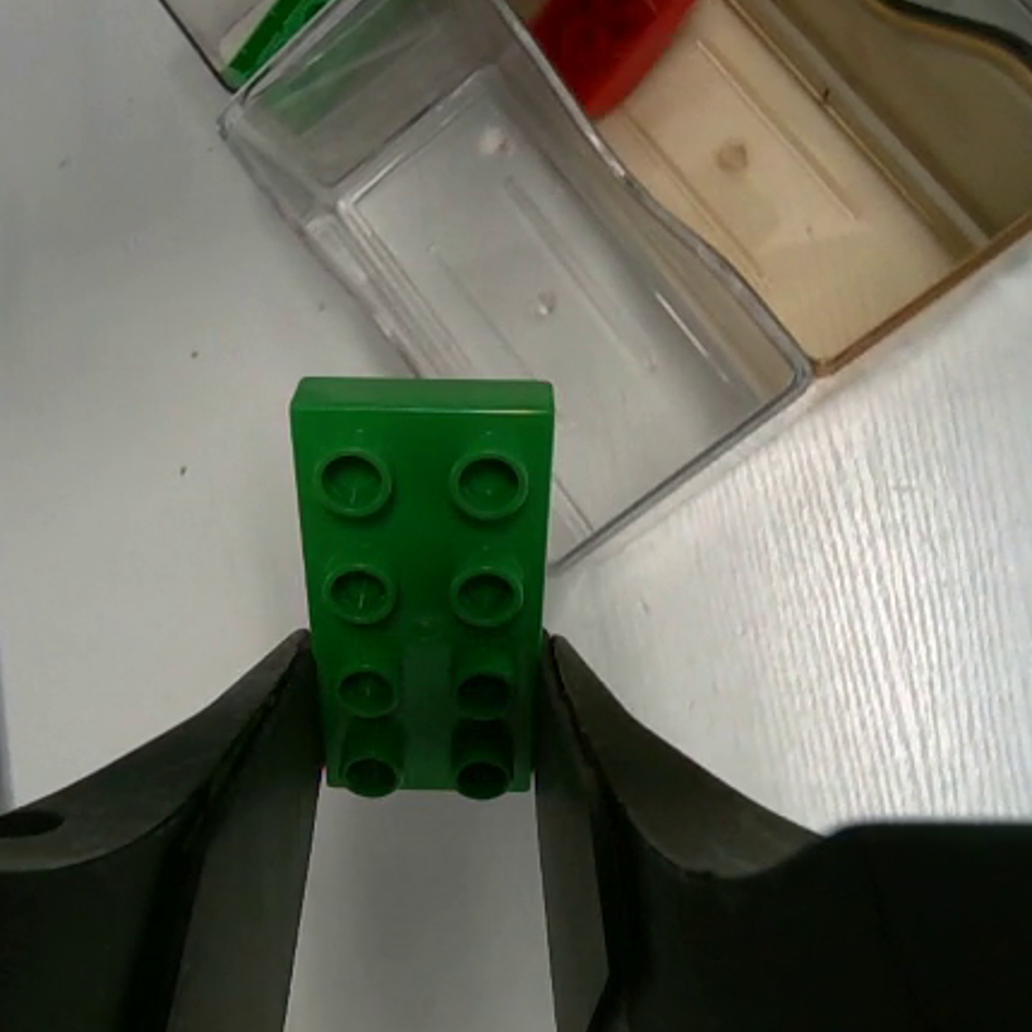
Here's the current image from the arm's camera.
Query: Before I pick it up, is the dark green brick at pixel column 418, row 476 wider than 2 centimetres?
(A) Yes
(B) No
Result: A
